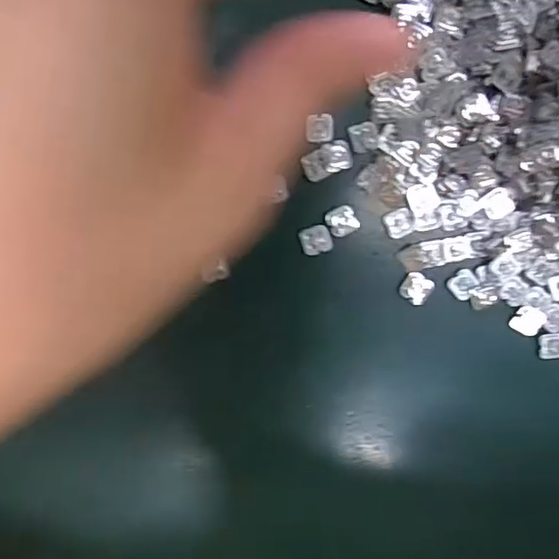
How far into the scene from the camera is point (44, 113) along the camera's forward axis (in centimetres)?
7.7

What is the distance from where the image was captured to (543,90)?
200mm

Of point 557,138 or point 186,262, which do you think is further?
point 557,138

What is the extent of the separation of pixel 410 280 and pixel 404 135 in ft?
0.179

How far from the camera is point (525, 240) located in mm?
211

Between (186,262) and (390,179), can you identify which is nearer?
(186,262)

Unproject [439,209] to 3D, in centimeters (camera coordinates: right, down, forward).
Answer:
(6.1, -2.6, 21.1)

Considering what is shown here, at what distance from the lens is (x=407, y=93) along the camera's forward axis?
20.1 cm

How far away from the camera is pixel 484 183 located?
0.206 meters

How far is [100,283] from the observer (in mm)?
96

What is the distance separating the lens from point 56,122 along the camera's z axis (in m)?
0.078

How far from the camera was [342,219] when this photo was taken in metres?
0.208

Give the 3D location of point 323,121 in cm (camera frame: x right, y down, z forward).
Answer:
(1.6, -5.8, 20.2)

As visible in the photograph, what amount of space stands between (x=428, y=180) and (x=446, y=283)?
40 mm

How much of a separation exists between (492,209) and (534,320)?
0.047 metres

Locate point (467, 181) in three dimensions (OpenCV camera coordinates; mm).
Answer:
(70, -37, 207)

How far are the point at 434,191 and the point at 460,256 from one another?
0.088 ft

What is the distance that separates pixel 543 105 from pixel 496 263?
59mm

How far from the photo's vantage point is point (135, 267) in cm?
9.7

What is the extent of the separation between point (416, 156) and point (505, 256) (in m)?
0.052

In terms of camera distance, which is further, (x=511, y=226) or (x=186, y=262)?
(x=511, y=226)
